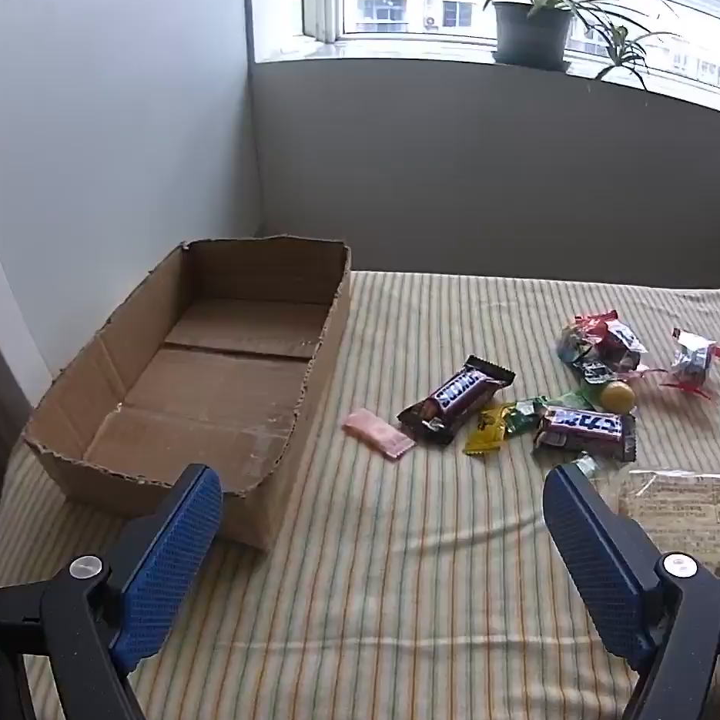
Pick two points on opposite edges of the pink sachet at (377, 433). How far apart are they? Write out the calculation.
True size ~ 4.6 cm
Endpoints: (349, 416), (406, 451)
Apparent size = sqrt((406 - 349)**2 + (451 - 416)**2) = 67 px
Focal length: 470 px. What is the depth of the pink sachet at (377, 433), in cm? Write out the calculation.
Depth = focal length * true size / apparent size = 470 * 4.6 / 67 = 32.3 cm
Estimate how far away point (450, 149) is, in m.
0.786
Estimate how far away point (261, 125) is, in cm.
77.1
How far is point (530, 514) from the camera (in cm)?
26.0
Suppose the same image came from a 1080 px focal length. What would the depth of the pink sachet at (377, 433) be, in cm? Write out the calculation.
Depth = focal length * true size / apparent size = 1080 * 4.6 / 67 = 74.1 cm
